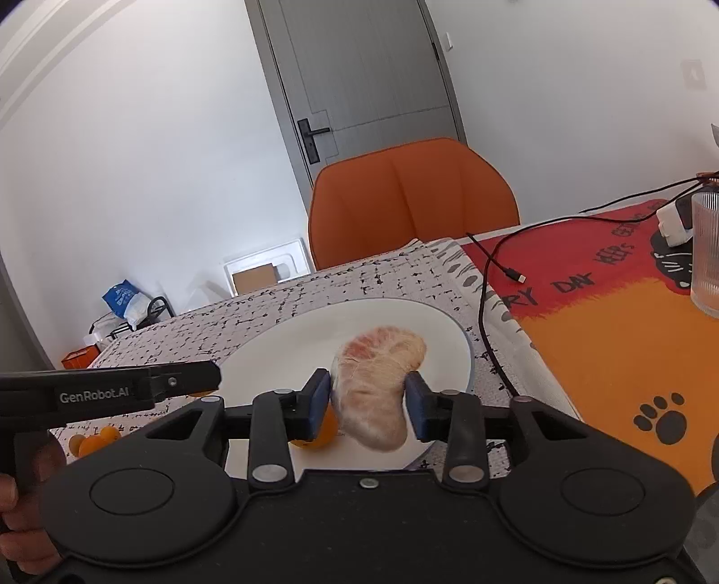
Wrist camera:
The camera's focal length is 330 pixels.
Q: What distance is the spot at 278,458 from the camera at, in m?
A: 0.061
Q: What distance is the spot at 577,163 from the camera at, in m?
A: 0.763
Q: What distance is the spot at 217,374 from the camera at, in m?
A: 0.161
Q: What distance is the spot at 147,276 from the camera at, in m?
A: 1.717
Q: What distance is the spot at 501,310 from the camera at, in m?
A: 0.273
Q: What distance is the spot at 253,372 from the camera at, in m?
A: 0.271
